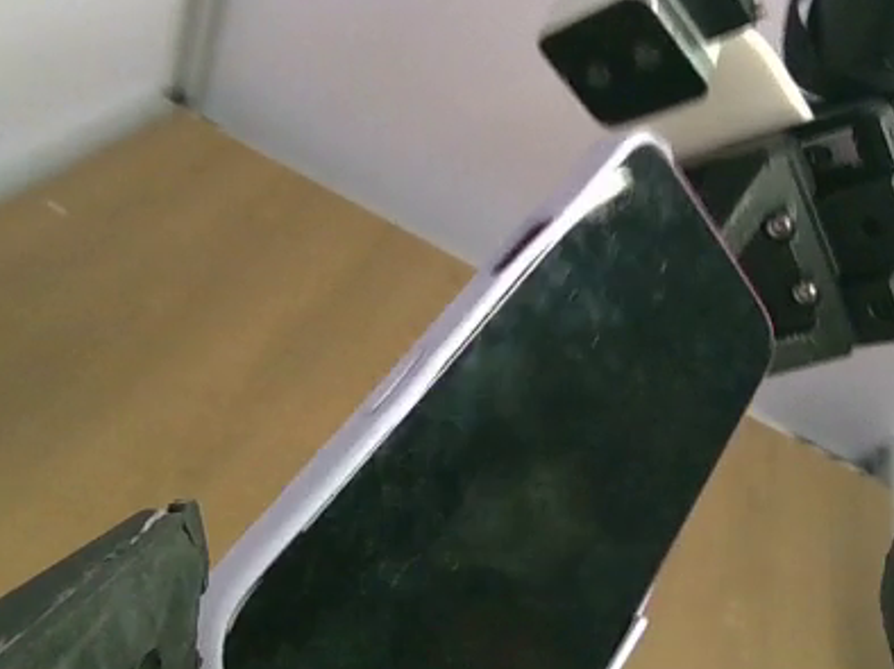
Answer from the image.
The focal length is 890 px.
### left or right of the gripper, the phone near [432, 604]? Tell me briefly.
From what I can see, left.

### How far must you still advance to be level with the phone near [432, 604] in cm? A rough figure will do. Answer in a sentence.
That'd be 3 cm.

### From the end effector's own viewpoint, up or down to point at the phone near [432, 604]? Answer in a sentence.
It's down.

